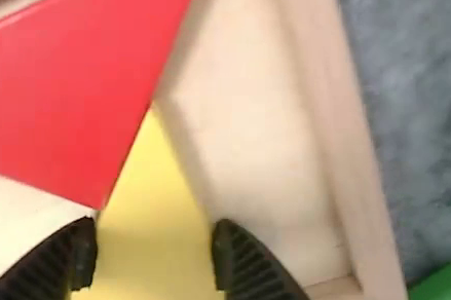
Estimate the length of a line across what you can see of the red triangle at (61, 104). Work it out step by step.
Actual span ≈ 4.7 cm
Opposite edges: (18, 12), (106, 199)
Span in pixels = √((106 − 18)² + (199 − 12)²) = 207 px
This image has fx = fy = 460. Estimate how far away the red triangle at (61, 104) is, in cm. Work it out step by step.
Depth = focal length × actual span ÷ span in pixels = 460 × 4.7 ÷ 207 = 10.4 cm
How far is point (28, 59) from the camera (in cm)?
9.8
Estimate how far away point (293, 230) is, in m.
0.123
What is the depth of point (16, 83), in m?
0.101
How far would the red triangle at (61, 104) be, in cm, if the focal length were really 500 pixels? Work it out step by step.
Depth = focal length × actual span ÷ span in pixels = 500 × 4.7 ÷ 207 = 11.4 cm
